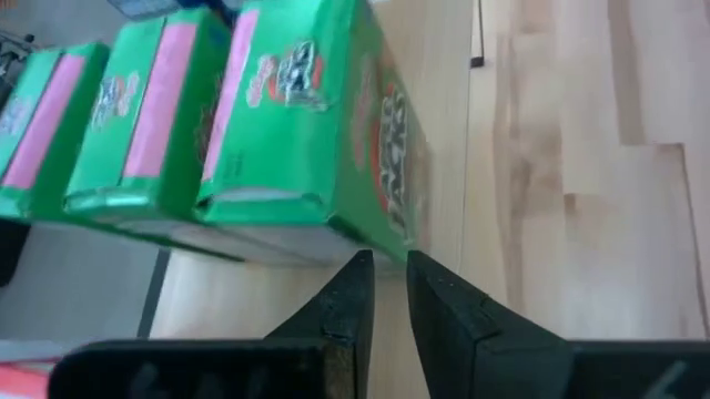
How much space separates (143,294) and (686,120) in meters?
1.81

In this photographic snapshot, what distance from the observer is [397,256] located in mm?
137

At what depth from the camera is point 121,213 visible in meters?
0.11

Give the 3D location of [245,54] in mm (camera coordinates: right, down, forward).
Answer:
(-31, -40, 98)

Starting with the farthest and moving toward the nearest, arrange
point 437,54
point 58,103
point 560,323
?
point 560,323, point 437,54, point 58,103

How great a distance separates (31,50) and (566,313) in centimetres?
331.8

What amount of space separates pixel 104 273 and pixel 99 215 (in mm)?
1933

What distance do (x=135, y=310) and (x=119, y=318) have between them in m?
0.10

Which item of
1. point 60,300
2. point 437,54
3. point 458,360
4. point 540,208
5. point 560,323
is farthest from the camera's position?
point 60,300

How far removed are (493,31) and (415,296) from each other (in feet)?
1.24

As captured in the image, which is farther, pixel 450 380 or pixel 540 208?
pixel 540 208

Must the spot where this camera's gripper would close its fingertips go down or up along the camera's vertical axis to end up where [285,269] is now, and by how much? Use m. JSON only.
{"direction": "down", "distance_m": 0.021}

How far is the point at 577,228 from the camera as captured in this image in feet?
0.98

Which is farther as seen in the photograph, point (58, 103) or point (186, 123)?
point (58, 103)

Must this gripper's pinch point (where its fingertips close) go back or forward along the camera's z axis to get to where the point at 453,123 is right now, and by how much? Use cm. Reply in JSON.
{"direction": "forward", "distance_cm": 9.7}

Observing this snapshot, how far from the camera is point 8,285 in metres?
1.87

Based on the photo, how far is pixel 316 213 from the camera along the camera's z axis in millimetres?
84

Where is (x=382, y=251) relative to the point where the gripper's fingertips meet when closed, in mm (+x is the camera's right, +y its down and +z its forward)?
(-2, -2, 15)

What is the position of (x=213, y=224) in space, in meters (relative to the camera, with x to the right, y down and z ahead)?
(-0.040, 0.006, 0.098)

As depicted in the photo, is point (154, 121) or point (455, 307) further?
point (154, 121)

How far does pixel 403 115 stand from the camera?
0.15 m

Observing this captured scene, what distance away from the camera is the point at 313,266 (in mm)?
205

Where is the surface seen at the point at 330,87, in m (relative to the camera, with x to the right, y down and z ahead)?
(-0.007, -0.029, 0.090)

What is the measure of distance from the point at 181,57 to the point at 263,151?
0.183ft

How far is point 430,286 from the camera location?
0.08 m

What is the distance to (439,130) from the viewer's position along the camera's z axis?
20.8cm

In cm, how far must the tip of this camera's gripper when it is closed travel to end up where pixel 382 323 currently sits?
8.9
